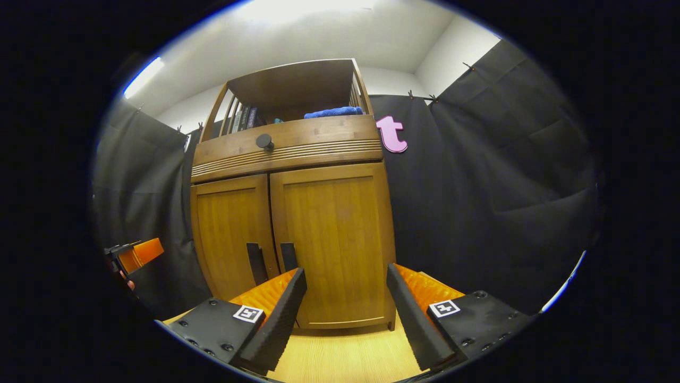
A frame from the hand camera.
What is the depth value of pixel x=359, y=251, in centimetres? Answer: Its depth is about 35.6 centimetres.
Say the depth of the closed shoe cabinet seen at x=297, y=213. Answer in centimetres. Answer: That's 35.8 centimetres.
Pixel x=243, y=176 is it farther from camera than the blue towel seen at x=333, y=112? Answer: No
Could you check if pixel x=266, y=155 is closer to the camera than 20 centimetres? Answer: No
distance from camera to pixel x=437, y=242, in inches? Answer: That's 37.6 inches.
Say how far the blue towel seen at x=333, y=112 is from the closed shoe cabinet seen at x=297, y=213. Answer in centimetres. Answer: ~34.6 centimetres
